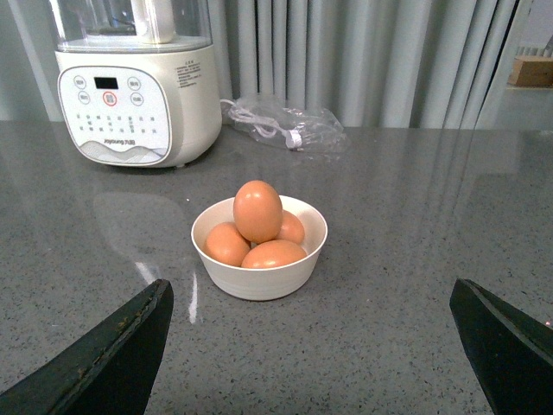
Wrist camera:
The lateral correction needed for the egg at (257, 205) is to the left.
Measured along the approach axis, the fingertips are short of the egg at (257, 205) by 17.5 centimeters.
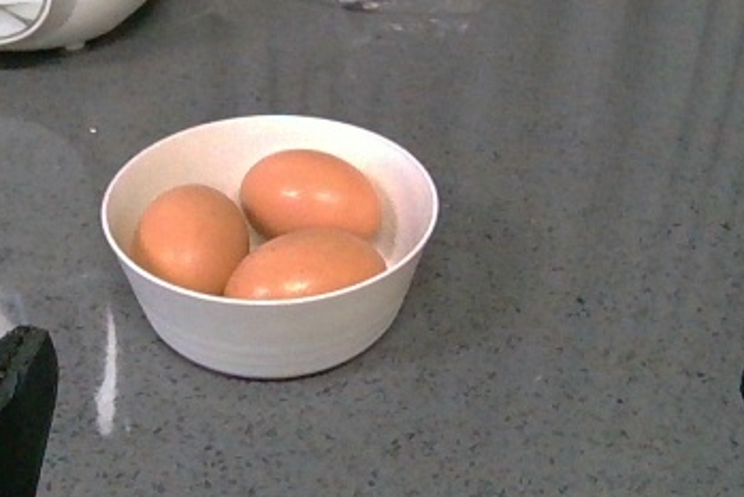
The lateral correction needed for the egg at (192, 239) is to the left.
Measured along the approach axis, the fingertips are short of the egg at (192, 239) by 16.6 centimeters.
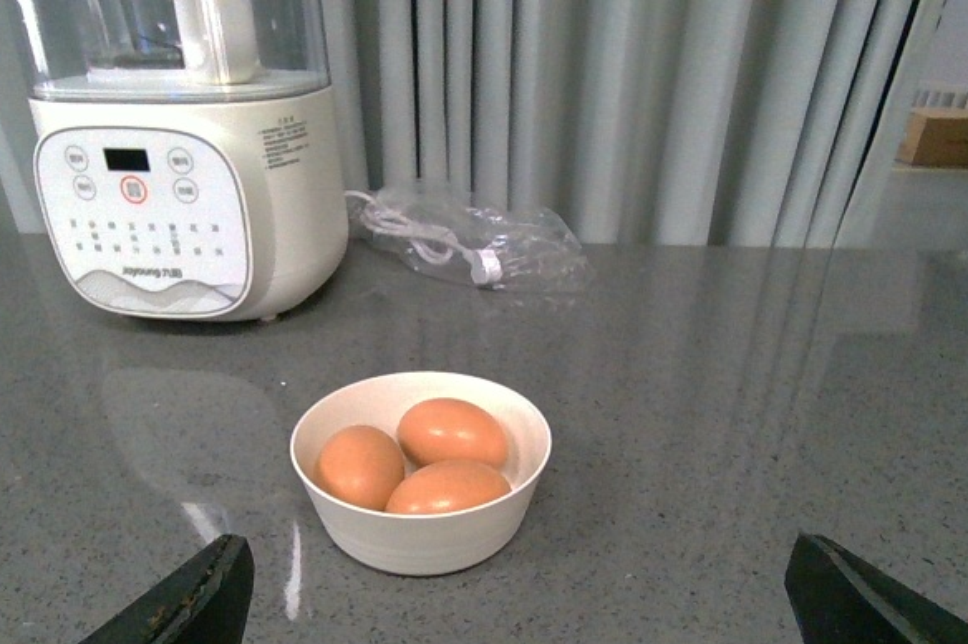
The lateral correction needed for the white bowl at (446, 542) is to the left.
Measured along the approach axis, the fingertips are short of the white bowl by 13.2 centimeters.
